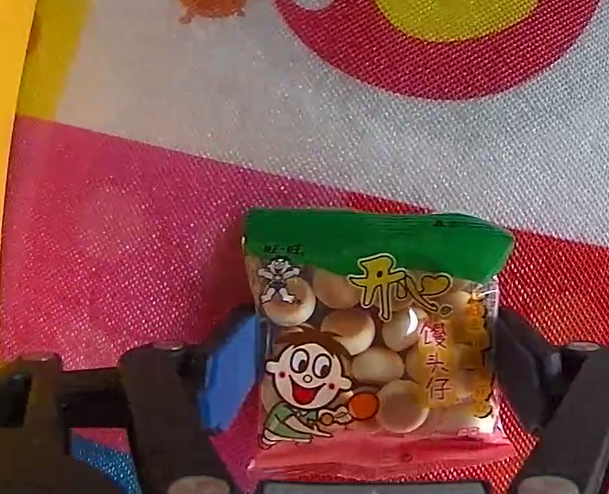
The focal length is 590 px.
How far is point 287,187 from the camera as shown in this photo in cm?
17.2

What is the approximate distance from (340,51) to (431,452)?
0.115 meters

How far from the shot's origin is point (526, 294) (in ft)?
0.523

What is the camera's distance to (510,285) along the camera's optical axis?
0.159 metres

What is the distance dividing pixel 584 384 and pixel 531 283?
8.3 centimetres

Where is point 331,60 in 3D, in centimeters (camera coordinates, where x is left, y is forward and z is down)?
(-0.7, 17.0, -5.5)

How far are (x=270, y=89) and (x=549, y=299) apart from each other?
4.01 inches

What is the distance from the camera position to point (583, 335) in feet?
0.513

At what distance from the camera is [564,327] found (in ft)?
0.517

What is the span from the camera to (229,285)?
0.174 meters

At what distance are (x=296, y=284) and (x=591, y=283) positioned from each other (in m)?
0.086

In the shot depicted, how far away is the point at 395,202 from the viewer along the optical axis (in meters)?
0.166

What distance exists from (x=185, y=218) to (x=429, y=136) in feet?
0.249

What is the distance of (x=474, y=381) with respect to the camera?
0.130 m

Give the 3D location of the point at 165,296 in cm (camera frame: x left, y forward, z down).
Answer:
(4.2, 17.7, 1.6)

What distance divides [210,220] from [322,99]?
0.049 meters

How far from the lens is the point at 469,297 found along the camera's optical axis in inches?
5.11

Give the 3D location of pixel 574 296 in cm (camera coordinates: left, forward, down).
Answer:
(-7.6, 15.7, 1.5)
